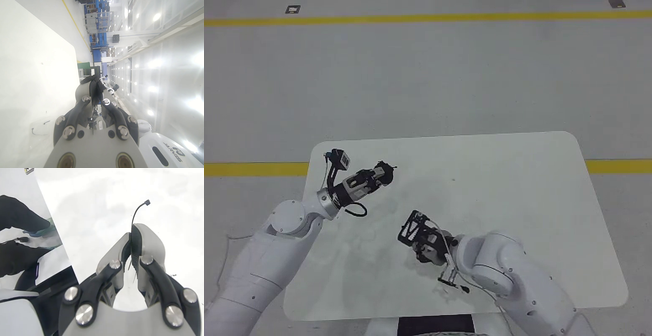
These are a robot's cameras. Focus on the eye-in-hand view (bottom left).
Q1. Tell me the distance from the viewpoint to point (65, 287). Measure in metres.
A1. 0.663

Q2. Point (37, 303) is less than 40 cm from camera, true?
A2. No

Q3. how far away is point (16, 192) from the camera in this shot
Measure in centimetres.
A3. 139.9

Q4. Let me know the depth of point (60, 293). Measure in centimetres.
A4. 65.8

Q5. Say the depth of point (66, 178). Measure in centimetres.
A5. 34.0

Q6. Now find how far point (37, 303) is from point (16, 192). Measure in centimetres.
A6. 129.9

